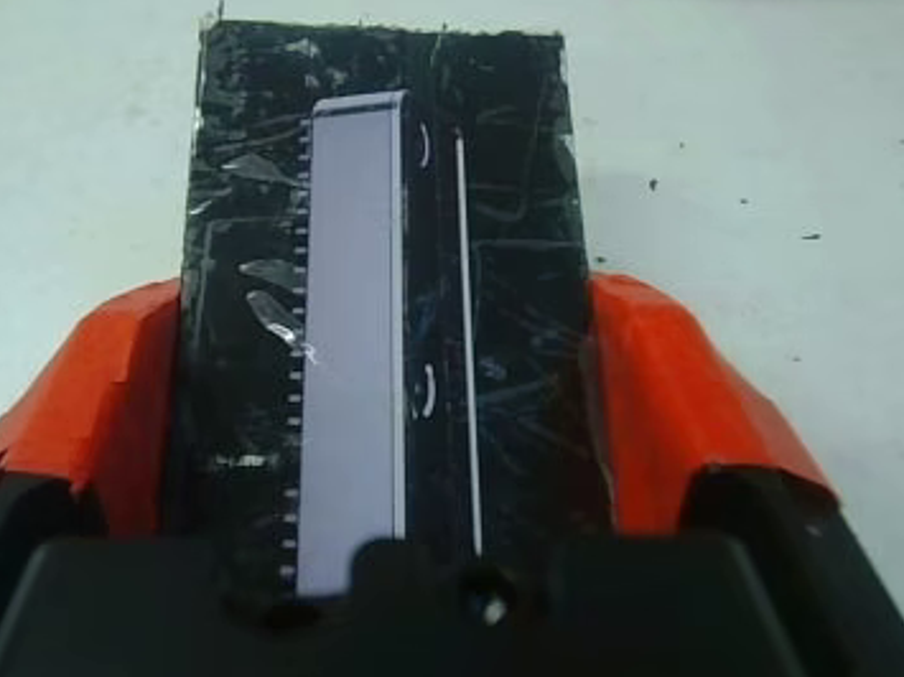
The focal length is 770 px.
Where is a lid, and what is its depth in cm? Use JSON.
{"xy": [388, 306], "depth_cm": 10.9}
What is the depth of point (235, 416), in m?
0.104
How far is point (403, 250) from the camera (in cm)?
11.3
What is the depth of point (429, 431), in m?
0.102
